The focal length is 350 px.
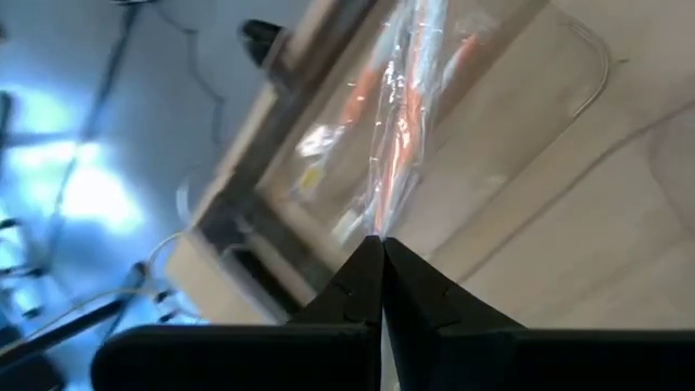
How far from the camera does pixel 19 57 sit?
1917mm

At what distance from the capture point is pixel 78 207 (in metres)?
1.960

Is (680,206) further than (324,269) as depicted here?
No

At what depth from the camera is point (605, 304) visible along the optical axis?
0.757 feet

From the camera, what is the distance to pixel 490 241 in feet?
0.834

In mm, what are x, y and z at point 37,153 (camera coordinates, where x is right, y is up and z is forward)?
(-1830, 263, 2039)

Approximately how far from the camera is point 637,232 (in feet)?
0.708

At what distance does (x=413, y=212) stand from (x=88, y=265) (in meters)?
2.381

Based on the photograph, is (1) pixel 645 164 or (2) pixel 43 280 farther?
(2) pixel 43 280

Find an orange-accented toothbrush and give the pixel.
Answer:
(408, 106)

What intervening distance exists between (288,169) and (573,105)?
0.697 feet

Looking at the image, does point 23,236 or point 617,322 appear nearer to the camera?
point 617,322

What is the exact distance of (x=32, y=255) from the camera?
89.99 inches

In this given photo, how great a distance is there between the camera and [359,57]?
259mm

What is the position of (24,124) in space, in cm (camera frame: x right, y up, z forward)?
(-190.0, 43.3, 203.3)

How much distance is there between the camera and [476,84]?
0.237 m

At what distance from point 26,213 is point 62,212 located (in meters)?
0.408

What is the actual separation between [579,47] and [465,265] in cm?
16.1
